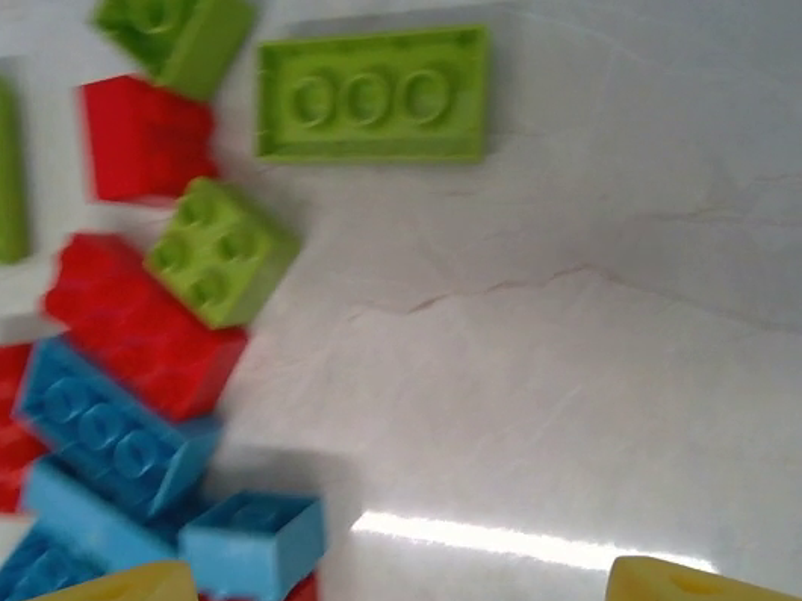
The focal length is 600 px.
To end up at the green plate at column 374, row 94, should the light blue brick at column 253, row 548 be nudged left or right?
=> right
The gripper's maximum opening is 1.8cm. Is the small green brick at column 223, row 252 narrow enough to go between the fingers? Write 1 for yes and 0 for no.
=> 0
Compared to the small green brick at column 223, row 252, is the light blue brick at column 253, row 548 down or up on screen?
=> down
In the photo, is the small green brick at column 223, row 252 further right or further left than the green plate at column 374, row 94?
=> left
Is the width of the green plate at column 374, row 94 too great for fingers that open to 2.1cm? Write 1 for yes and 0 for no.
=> 1
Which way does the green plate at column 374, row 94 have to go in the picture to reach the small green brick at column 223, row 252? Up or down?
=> down
